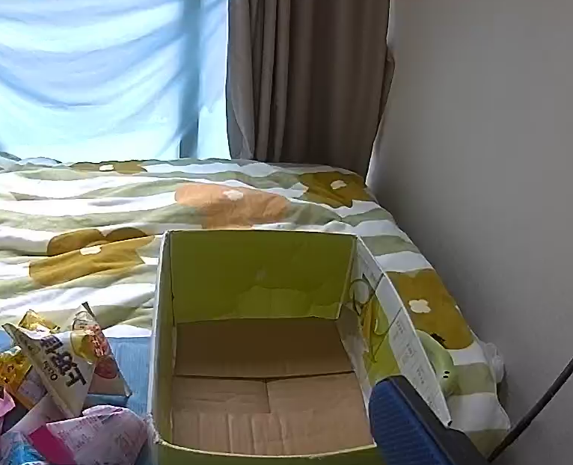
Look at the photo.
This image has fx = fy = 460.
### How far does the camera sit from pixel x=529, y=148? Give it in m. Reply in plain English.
The picture puts pixel x=529, y=148 at a depth of 0.925 m.

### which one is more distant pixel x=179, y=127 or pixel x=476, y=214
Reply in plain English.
Comparing how far pixel x=179, y=127 and pixel x=476, y=214 are from the camera, the farther is pixel x=179, y=127.

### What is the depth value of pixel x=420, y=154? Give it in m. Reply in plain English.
The camera sees pixel x=420, y=154 at a depth of 1.426 m.

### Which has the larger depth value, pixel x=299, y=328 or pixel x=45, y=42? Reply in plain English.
Of pixel x=299, y=328 and pixel x=45, y=42, the one sitting further away is pixel x=45, y=42.

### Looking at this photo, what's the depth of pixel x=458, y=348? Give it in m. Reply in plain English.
Looking through the camera, pixel x=458, y=348 is about 0.852 m away.

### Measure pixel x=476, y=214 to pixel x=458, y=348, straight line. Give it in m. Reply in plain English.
The segment joining pixel x=476, y=214 and pixel x=458, y=348 has a length of 0.424 m.

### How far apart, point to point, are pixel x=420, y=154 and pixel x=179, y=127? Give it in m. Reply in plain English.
From pixel x=420, y=154 to pixel x=179, y=127 it is 0.870 m.

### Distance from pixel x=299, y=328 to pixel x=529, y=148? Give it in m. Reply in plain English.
The straight-line distance between pixel x=529, y=148 and pixel x=299, y=328 is 0.712 m.

